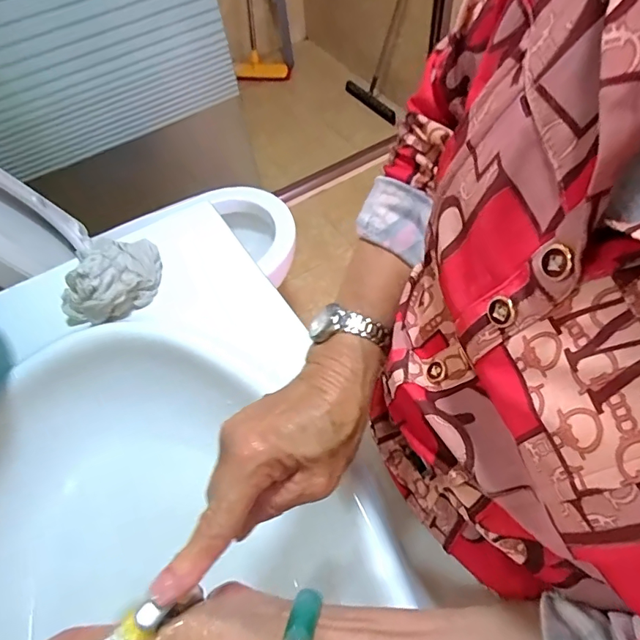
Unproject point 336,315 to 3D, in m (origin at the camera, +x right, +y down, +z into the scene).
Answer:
(0.010, -0.003, 0.288)

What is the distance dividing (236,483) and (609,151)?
0.690ft

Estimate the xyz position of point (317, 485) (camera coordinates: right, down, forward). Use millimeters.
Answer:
(-1, 91, 254)

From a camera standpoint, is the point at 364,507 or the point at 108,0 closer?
the point at 364,507

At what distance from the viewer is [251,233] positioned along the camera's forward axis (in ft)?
3.979

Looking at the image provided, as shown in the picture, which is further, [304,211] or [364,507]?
[304,211]

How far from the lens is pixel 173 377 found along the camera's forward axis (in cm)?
47.7

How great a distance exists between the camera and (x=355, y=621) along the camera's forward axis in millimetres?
244

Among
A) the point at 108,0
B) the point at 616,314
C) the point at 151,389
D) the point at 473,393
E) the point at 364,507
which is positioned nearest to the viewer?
the point at 616,314

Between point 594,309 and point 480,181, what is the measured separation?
0.069 meters

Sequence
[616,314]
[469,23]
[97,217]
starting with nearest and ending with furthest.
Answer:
[616,314]
[469,23]
[97,217]

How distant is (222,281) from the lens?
51.6cm

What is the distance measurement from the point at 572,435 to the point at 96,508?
1.466ft

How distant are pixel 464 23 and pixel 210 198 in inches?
38.20

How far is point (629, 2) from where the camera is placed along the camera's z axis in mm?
123

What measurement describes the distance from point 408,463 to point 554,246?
0.208 metres

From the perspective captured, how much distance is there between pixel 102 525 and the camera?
0.447m

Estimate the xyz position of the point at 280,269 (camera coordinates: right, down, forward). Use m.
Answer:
(-0.090, -0.115, 1.042)

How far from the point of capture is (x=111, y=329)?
471 millimetres

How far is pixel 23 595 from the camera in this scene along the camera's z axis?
1.299 feet

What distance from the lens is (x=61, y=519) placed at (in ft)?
1.428

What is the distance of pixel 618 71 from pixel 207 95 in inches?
53.86

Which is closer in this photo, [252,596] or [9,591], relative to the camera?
[252,596]
